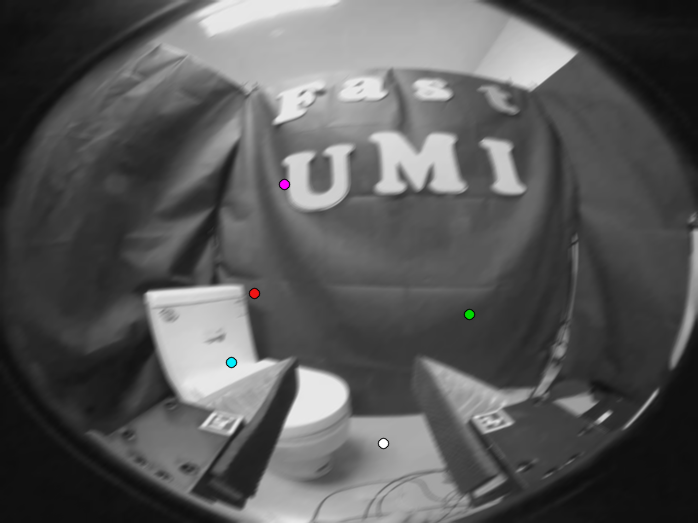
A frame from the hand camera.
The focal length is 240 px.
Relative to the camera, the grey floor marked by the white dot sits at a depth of 63.0 centimeters.
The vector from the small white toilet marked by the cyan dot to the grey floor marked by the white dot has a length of 65.4 centimeters.
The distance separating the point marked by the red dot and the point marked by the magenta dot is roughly 53.6 centimeters.
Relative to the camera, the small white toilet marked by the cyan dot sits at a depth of 66.3 centimeters.
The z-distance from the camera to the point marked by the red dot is 95.5 centimeters.
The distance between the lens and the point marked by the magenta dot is 92.2 centimeters.
